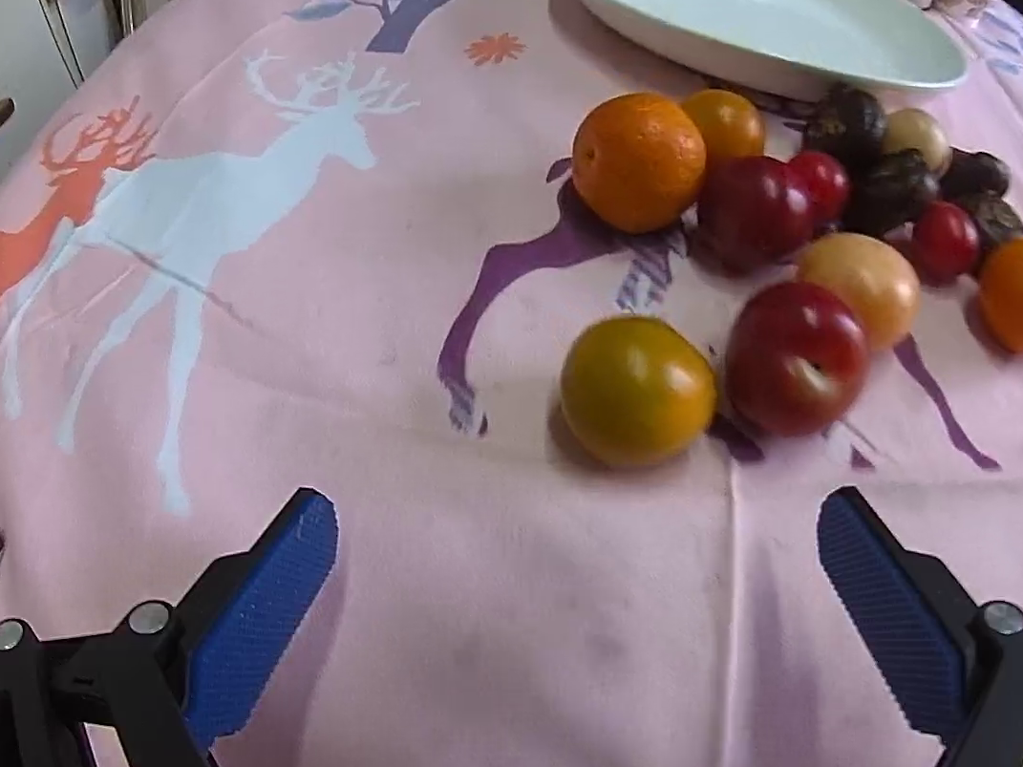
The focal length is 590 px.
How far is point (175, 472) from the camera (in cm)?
13.0
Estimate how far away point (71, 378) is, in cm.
13.9
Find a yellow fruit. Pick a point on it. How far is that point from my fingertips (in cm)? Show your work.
Where the fingertips would meet: pixel (574, 484), depth ≈ 13.1 cm
Yellow fruit: pixel (634, 389), depth ≈ 13.0 cm
Forward = object depth − fingertip depth = 13.0 − 13.1 = -0.1 cm
Right of the fingertips ≈ 1.3 cm
Down from the fingertips ≈ -2.2 cm
Distance = √(forward² + right² + down²) = √((-0.1)² + 1.3² + (-2.2)²) = 2.6 cm
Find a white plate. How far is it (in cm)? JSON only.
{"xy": [773, 18], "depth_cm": 33.0}
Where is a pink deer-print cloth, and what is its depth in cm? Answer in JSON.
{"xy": [300, 247], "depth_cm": 18.6}
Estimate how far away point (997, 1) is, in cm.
48.6
